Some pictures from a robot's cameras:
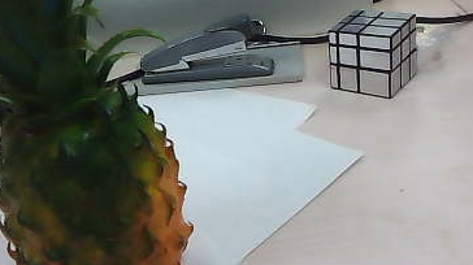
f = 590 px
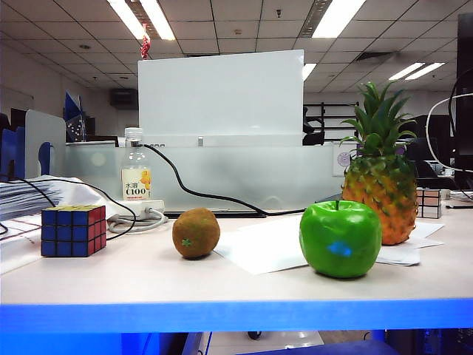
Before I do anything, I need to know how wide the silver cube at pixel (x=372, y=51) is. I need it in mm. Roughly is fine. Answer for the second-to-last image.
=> I'd put it at 78 millimetres.
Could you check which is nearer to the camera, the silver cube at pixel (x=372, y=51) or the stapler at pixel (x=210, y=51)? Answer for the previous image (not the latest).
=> That's the silver cube.
